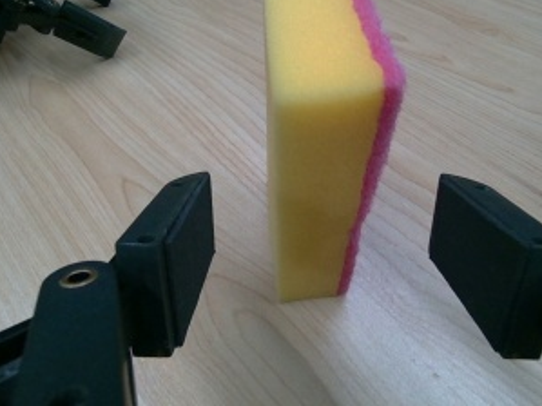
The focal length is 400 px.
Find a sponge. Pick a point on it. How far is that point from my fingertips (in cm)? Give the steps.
Where the fingertips would meet: pixel (322, 211), depth: about 11.2 cm
Sponge: pixel (319, 135), depth: about 9.3 cm
Forward = object depth - fingertip depth = 9.3 - 11.2 = -1.9 cm
Right of the fingertips: about -0.2 cm
Down from the fingertips: about -1.9 cm
Total distance = sqrt(forward^2 + right^2 + down^2) = sqrt((-1.9)^2 + (-0.2)^2 + (-1.9)^2) = 2.7 cm
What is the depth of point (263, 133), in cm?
23.2
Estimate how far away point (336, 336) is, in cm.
15.8
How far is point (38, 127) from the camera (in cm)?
23.7
